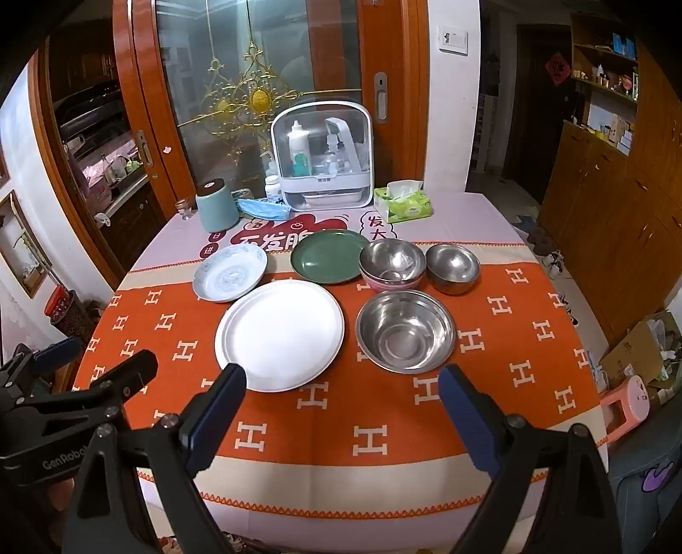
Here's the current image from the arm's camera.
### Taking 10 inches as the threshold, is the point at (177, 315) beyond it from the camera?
yep

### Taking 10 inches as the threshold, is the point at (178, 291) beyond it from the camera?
yep

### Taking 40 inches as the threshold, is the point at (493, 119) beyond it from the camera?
yep

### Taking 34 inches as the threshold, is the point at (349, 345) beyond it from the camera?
nope

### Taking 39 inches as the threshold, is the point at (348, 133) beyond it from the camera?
nope

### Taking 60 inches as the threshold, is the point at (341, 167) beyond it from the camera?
nope

